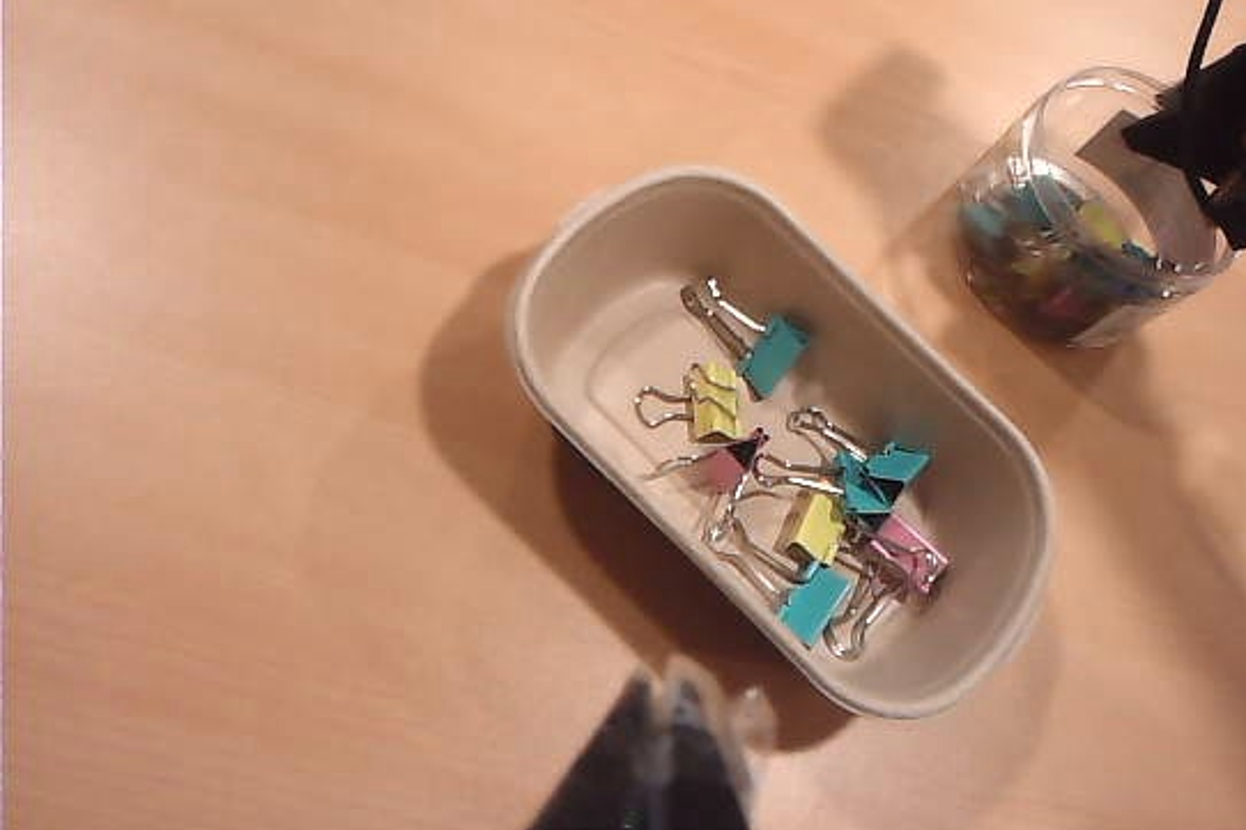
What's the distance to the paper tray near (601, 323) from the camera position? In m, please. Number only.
0.37

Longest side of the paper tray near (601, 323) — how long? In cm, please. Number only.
19

